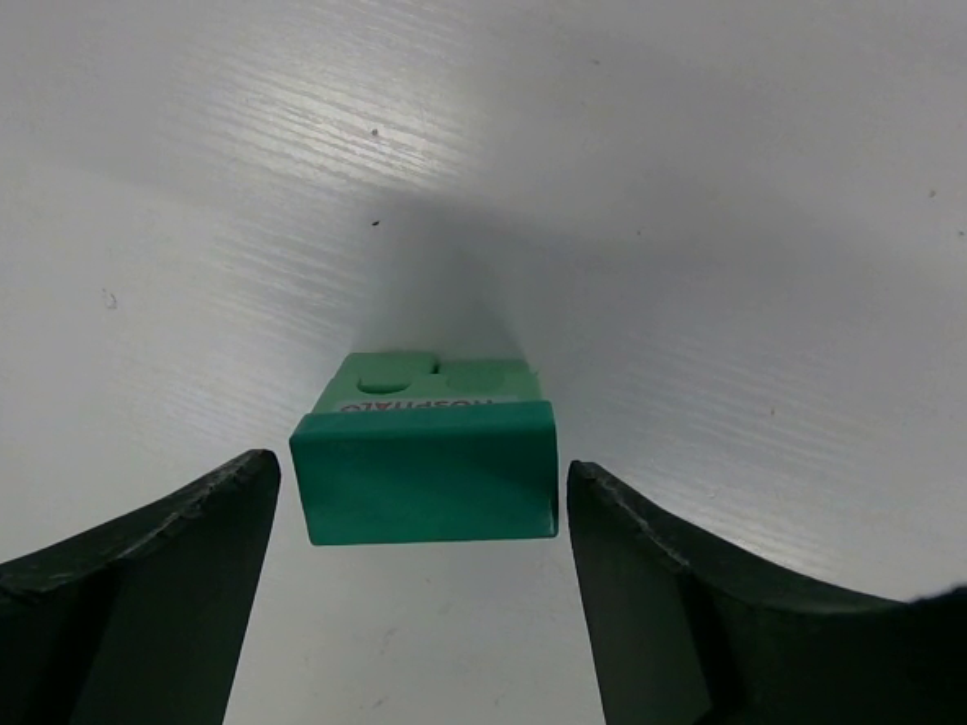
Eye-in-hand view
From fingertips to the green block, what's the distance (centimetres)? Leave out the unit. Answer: 0.7
